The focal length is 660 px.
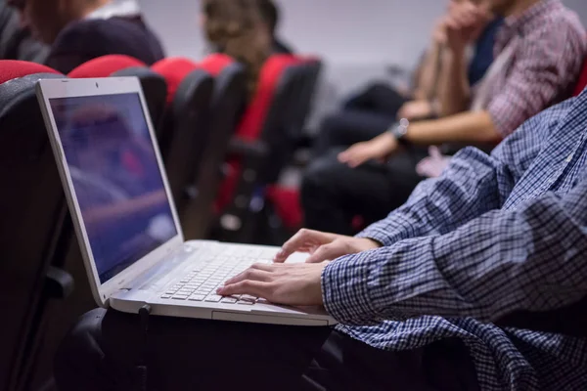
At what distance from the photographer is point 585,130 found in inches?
38.3

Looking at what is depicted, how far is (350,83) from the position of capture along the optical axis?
4492 mm

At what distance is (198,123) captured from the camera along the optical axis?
5.54 feet

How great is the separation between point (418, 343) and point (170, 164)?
0.85m

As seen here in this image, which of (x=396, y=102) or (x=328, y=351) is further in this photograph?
(x=396, y=102)

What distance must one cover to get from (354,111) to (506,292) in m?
2.15

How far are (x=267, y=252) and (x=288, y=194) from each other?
2154mm

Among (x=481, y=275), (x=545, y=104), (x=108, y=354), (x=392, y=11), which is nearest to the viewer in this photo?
(x=481, y=275)

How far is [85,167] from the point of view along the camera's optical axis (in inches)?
36.2

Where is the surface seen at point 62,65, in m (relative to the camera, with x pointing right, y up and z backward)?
(-0.48, 0.27, -1.38)

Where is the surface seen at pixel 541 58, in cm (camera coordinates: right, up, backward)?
(59, 33, -157)

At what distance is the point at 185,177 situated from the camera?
1754 millimetres

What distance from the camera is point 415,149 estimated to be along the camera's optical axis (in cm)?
204

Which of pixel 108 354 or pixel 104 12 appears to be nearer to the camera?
pixel 108 354

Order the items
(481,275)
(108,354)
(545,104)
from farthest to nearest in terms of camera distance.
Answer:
(545,104) → (108,354) → (481,275)

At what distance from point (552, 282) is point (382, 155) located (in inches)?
48.3

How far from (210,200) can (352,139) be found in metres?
0.68

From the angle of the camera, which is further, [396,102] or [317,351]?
[396,102]

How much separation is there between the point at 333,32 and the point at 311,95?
1.06 meters

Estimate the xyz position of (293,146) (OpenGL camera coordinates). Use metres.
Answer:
(0.00, 0.24, -3.23)

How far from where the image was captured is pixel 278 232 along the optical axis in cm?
308

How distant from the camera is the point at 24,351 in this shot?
1062 mm

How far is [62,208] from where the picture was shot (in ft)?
3.37
